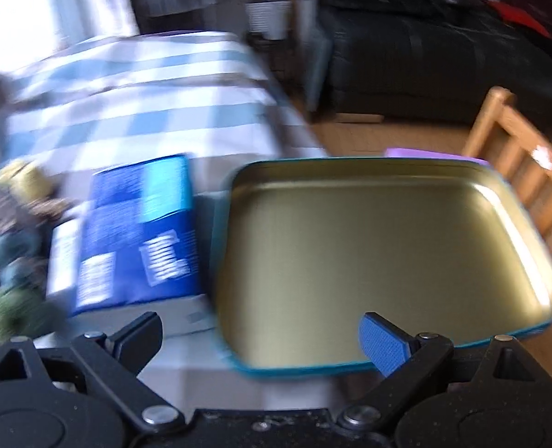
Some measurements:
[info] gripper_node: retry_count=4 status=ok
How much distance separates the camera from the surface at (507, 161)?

It's roughly 35.6 cm from the lens.

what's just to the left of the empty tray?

a blue and white package

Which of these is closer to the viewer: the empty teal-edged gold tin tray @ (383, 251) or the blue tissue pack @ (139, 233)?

The blue tissue pack, I think.

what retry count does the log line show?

4

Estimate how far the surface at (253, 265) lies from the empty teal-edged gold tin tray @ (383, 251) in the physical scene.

I'd say 11.2 cm.

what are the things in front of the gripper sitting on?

they're on a table covered with a checked cloth.

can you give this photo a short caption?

robot gripper over a cloth-covered table

